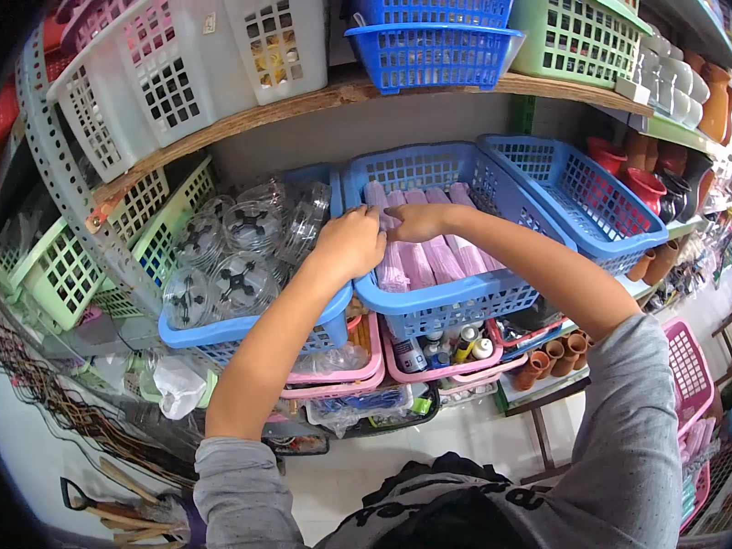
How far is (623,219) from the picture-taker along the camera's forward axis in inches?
16.74

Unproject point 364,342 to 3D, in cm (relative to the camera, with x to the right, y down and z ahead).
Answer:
(-0.4, 16.8, 68.7)

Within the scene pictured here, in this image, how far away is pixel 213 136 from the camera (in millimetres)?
222

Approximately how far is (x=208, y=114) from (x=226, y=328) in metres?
0.242

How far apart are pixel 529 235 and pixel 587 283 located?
0.247 ft

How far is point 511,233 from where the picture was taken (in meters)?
0.248

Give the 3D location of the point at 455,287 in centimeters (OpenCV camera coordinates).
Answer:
(9.9, 1.5, 30.2)

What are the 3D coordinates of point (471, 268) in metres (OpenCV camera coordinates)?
(0.173, -0.010, 0.437)

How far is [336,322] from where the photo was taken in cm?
39.8

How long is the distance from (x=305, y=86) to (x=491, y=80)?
0.160 m

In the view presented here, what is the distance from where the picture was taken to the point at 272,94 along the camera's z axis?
205 millimetres

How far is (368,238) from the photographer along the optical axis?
1.046 feet

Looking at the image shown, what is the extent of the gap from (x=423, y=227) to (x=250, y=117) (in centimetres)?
22.6

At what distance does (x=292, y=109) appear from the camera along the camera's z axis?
0.221 metres

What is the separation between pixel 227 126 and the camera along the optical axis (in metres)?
0.219

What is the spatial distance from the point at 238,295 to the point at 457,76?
33.6cm

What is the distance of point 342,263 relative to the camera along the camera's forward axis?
0.283 metres

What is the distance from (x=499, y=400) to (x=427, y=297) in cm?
117.8
